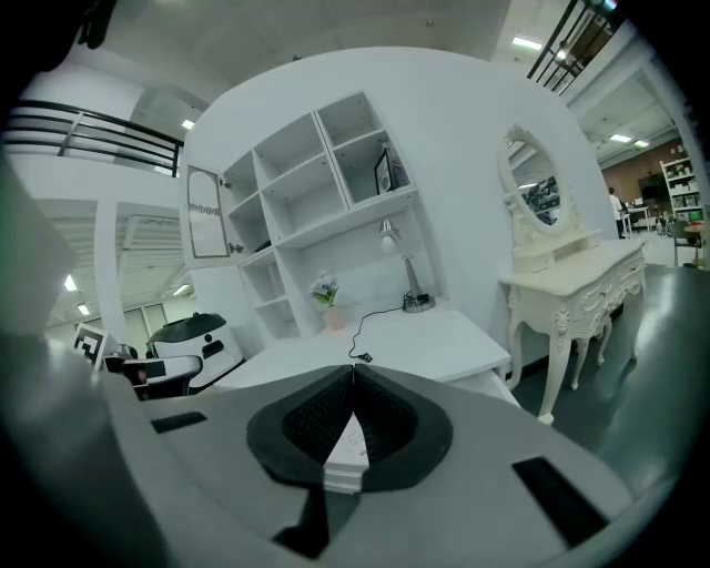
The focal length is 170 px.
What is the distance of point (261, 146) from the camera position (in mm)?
742

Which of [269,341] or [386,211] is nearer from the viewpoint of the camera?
[386,211]

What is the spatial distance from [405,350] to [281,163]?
1.273m

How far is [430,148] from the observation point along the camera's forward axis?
2.407 ft

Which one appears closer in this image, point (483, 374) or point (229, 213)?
point (483, 374)

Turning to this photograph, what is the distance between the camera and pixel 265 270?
1014 mm

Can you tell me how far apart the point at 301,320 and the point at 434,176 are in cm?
103.1

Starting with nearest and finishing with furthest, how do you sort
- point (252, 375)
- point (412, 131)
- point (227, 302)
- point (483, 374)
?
point (483, 374), point (252, 375), point (412, 131), point (227, 302)

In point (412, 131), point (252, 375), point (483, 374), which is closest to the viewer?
point (483, 374)

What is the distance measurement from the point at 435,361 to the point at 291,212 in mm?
1055

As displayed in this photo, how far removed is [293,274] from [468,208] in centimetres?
100.6

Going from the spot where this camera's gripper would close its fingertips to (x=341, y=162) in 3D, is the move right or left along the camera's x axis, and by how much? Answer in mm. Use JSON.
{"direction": "left", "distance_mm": 58}

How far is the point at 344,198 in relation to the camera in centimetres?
65.9

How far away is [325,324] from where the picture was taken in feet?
3.306

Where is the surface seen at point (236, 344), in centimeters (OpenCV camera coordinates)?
(-87.0, 46.1, 105.4)

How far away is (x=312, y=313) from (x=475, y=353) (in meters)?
0.796

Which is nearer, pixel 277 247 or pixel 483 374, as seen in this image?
pixel 483 374

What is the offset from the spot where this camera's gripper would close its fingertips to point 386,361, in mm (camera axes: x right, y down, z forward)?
(98, 168, 334)

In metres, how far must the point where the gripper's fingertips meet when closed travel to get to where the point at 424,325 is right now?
0.546

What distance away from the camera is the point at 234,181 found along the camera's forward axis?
0.891 m

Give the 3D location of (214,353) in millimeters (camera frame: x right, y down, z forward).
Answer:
(-898, 457, 847)

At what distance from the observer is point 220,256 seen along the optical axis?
28.77 inches

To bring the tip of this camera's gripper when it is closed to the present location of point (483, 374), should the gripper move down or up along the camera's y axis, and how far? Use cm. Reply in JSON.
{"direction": "down", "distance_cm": 15.7}

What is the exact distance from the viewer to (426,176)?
2.530 feet

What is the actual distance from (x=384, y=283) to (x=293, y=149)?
1004 millimetres

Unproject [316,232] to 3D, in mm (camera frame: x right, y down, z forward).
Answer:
(-182, -244, 787)

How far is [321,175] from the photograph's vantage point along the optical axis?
813 mm
